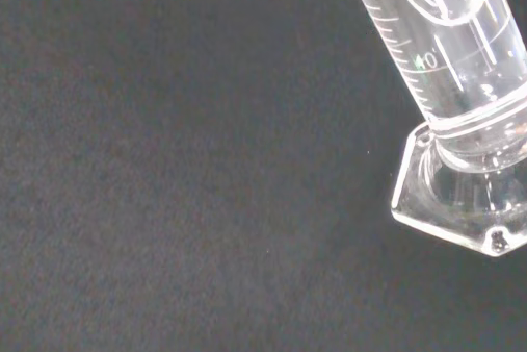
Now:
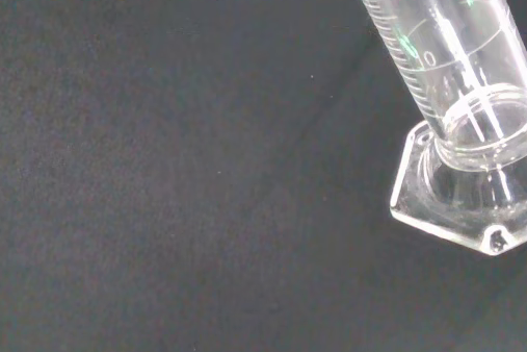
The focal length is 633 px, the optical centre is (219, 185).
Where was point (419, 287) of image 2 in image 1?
out of view
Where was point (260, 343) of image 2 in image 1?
out of view
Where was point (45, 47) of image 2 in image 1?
[90, 116]
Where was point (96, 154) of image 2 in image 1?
[137, 228]
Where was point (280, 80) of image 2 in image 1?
[333, 156]
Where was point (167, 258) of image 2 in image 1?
[209, 345]
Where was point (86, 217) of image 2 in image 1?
[124, 294]
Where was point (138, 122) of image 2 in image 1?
[182, 195]
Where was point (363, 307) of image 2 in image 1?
out of view
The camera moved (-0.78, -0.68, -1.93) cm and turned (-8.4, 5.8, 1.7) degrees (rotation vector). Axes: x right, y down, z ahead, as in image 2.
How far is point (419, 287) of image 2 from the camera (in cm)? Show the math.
Match in image 1: out of view, so can't triangulate
Estimated depth ≈ 43.5 cm
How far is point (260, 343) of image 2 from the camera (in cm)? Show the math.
Match in image 1: out of view, so can't triangulate
Estimated depth ≈ 40.6 cm
